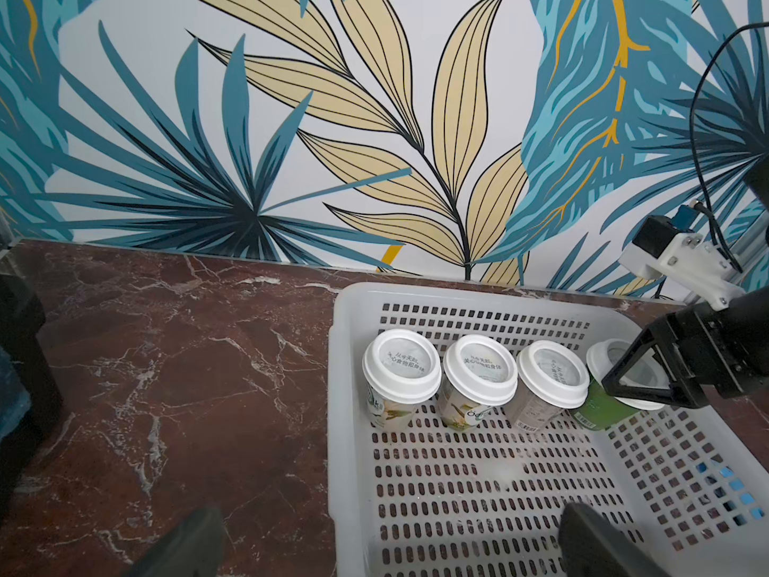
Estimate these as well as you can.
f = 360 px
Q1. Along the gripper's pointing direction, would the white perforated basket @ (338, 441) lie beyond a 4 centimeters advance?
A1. Yep

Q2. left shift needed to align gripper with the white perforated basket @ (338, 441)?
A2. Yep

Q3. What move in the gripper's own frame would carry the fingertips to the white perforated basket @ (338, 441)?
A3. 3.2 centimeters left, 8.1 centimeters down, 10.7 centimeters forward

